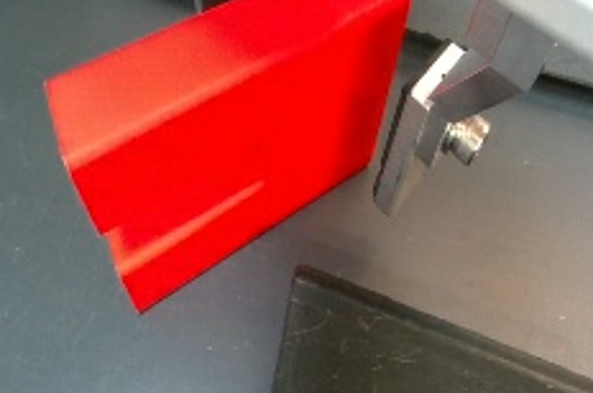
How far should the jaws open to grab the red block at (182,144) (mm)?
I'd put it at 66 mm.
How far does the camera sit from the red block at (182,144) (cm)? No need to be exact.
Approximately 10 cm.
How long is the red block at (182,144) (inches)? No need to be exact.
4 in, roughly.
